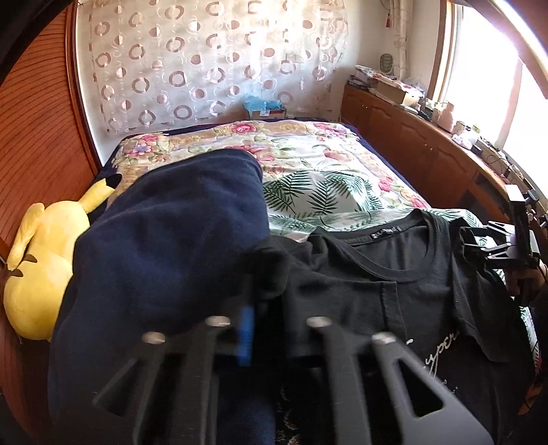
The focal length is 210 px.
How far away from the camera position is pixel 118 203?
0.162m

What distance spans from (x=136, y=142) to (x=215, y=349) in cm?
118.9

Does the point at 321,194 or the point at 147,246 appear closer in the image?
the point at 147,246

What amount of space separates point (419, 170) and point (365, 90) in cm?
92.0

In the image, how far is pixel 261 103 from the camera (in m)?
1.540

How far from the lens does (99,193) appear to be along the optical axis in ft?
1.427

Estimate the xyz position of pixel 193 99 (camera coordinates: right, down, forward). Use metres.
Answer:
(-0.625, -1.084, 1.431)

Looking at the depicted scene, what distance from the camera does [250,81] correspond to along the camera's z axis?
1.460 m

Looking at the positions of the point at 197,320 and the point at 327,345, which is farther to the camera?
the point at 197,320

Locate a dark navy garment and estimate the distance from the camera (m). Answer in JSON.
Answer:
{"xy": [164, 239], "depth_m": 0.130}

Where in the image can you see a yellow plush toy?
(37, 267)

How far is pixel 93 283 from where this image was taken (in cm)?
9.7

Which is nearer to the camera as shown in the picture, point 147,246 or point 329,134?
point 147,246

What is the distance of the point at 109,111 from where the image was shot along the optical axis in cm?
119.3

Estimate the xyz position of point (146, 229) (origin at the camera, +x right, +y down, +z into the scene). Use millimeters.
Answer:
(-85, -1, 131)

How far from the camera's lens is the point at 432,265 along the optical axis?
22.9 cm

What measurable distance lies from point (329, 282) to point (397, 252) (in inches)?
5.14

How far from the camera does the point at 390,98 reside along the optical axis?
124.7 centimetres

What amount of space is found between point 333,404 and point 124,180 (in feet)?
3.018
